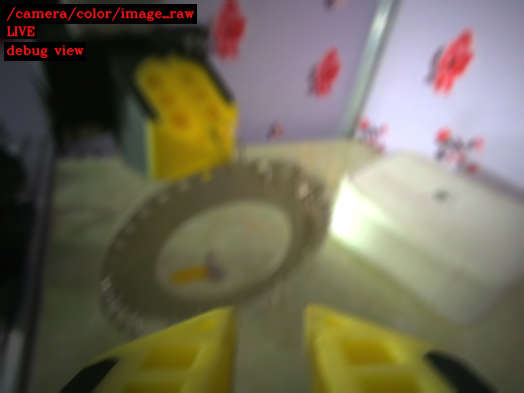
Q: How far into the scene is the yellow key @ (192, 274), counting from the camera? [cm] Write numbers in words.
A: Forty-one centimetres.
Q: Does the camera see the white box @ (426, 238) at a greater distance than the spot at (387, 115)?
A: No.
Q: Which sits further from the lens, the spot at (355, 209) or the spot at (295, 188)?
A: The spot at (355, 209).
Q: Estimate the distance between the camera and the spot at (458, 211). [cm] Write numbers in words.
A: Forty-six centimetres.
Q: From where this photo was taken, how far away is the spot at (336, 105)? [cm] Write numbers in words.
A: Eighty-eight centimetres.
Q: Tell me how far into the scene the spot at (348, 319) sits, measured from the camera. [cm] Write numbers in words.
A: Eight centimetres.
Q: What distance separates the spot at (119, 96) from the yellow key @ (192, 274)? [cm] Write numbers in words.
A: Thirty centimetres.
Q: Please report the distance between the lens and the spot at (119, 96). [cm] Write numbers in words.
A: Fifteen centimetres.
